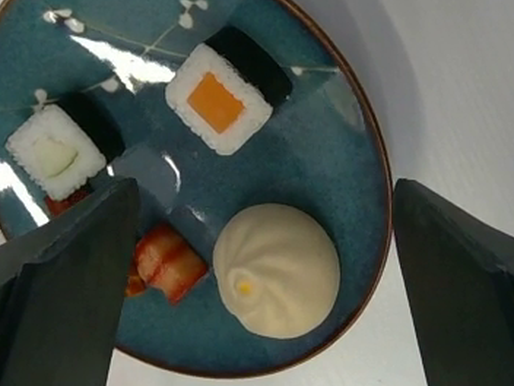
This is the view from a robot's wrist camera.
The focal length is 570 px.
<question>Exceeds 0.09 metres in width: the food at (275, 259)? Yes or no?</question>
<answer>No</answer>
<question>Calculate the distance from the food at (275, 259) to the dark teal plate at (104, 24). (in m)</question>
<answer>0.129 metres</answer>
